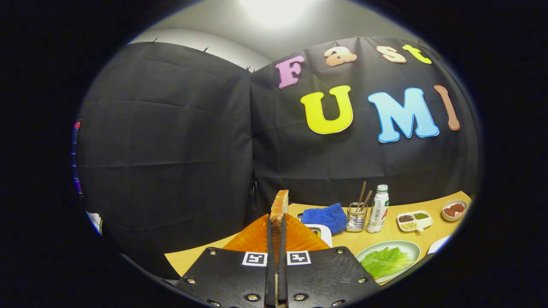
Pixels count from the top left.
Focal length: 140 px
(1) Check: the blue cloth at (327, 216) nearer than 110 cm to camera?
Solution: Yes.
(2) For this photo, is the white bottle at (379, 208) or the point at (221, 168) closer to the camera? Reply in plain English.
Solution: That's the white bottle at (379, 208).
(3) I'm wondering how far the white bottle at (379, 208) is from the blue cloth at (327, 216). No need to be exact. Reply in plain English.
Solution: Estimated: 20 cm.
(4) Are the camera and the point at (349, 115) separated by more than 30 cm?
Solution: Yes.
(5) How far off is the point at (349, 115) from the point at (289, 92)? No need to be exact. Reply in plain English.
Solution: I get 46 cm.
